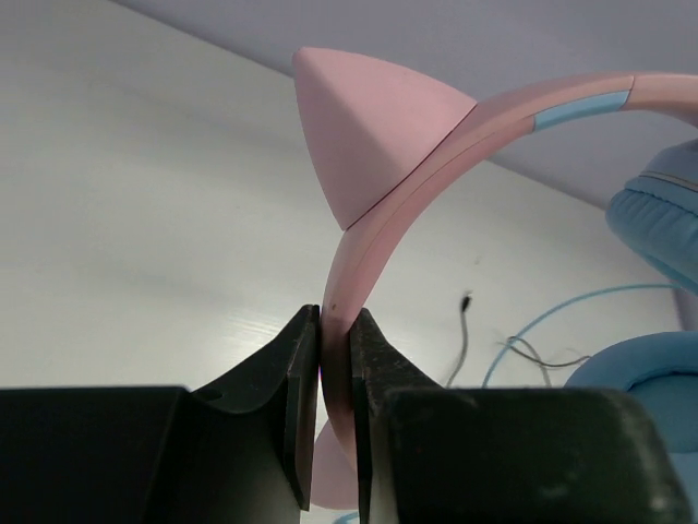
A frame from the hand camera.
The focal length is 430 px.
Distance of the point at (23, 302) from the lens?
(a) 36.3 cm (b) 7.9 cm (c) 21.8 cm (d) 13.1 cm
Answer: (a) 36.3 cm
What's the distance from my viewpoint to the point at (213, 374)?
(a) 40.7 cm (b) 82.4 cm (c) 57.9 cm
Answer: (a) 40.7 cm
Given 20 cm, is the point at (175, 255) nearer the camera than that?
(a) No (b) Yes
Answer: (a) No
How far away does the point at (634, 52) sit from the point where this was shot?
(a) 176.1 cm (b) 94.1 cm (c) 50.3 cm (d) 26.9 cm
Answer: (c) 50.3 cm
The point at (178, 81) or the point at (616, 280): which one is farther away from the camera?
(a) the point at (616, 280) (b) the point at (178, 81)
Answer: (a) the point at (616, 280)
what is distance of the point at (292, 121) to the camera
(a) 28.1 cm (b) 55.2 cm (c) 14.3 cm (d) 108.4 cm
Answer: (b) 55.2 cm
